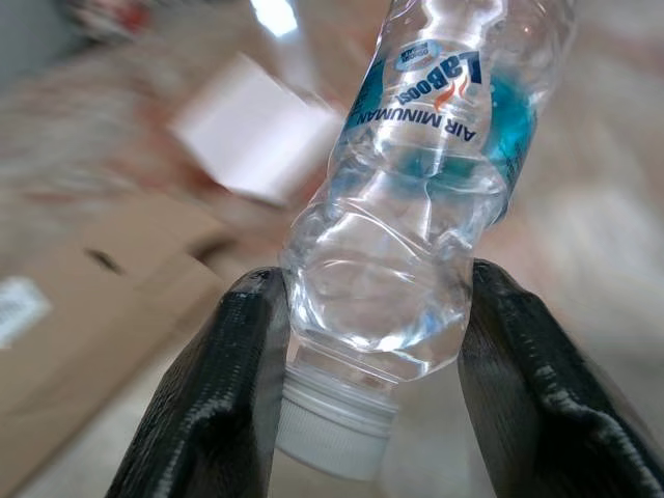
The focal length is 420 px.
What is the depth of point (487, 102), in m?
0.099
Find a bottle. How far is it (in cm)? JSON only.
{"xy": [425, 198], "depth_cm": 9.5}
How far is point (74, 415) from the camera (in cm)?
19.1
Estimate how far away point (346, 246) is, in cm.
9.5
